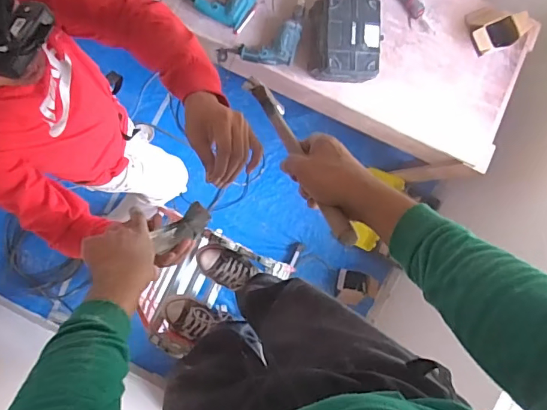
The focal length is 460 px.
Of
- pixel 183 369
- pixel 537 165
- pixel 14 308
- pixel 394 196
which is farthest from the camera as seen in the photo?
pixel 14 308

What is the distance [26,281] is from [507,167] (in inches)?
79.08

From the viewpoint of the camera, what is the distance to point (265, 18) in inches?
61.13

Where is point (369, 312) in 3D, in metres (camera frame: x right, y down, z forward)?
(0.434, 0.493, 2.149)

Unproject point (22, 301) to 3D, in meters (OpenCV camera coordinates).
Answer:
(-1.116, 0.428, 1.978)

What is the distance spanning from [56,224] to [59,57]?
324 millimetres

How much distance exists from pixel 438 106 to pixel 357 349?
136.7 centimetres

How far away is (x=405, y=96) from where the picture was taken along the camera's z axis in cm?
172.5

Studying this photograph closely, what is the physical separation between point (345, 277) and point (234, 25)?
1284 millimetres

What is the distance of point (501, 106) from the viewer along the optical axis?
172.6 cm

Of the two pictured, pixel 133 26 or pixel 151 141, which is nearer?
pixel 133 26

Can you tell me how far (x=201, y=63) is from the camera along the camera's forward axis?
673mm

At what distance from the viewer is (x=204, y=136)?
0.586 m

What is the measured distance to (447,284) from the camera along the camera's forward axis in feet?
1.343

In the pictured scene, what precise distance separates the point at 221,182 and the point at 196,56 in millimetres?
215

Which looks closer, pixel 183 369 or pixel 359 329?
pixel 359 329

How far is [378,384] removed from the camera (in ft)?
1.673

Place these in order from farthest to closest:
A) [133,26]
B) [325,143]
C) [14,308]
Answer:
[14,308]
[133,26]
[325,143]

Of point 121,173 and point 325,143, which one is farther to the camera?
point 121,173

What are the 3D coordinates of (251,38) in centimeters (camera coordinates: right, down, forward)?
(-7.7, -56.1, 154.2)

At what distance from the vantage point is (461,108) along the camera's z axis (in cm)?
174.4

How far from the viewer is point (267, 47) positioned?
1.509 m

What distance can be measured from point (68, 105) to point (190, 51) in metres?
0.390
